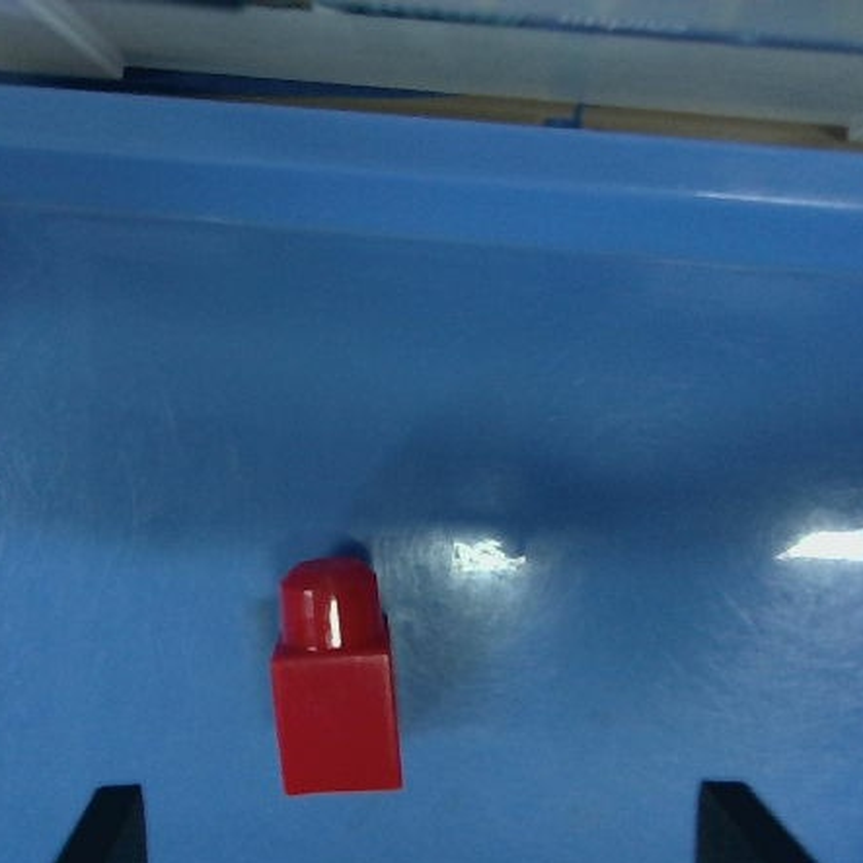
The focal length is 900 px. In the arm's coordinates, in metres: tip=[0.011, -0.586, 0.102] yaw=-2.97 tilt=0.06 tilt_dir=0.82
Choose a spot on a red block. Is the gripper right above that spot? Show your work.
Red block: pixel (332, 661)
Spot straight below the gripper: (417, 624)
Gap right in the image ≈ -0.022 m
Gap up in the image ≈ 0.002 m
Image right, in the arm's axes = (cos(yaw), sin(yaw)) = (cos(-2.97), sin(-2.97)) = (-0.985, -0.171)
Image up, in the arm's axes = (-sin(yaw), cos(yaw)) = (0.171, -0.985)
Move = gap right × image right + gap up × image up = -0.022 × (-0.985, -0.171) + 0.002 × (0.171, -0.985) = (0.022, 0.002) m
Goal = tip + move = (0.011, -0.586) + (0.022, 0.002) = (0.033, -0.584) m
Distance to move = √(0.022² + 0.002²) = 0.022 m
Lined up (within 0.02 m)? 0.022 ≥ 0.02, so no
